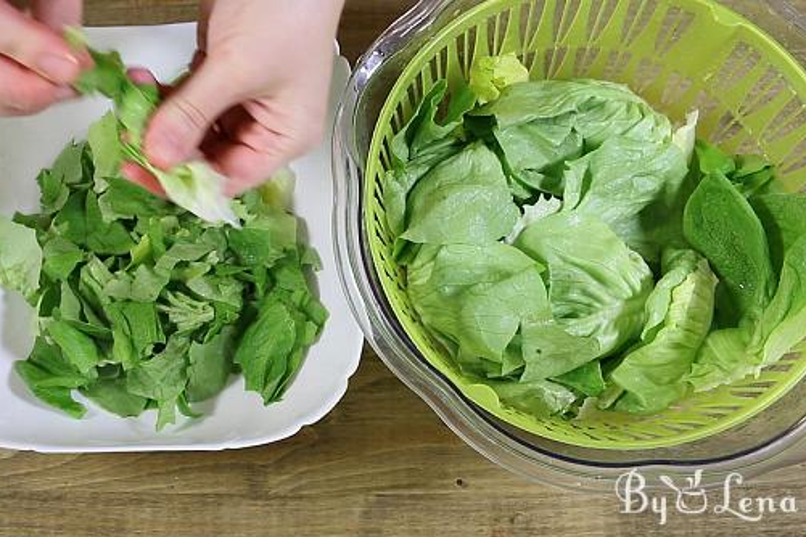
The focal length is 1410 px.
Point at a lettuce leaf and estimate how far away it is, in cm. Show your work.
Position in the image: (132, 132)
Edge pixels: (66, 37), (230, 224)
Size in pixels = sqrt((230 - 66)^2 + (224 - 37)^2) = 249 px
Physical size ≈ 12.5 cm
Depth = focal length * physical size / size in pixels = 1410 * 12.5 / 249 = 70.8 cm
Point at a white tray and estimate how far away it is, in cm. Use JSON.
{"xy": [0, 320], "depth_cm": 82.6}
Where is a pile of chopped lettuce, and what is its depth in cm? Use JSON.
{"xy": [152, 275], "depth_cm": 78.3}
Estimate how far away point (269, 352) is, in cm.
77.0
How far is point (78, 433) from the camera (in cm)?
79.5
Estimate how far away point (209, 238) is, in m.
0.793
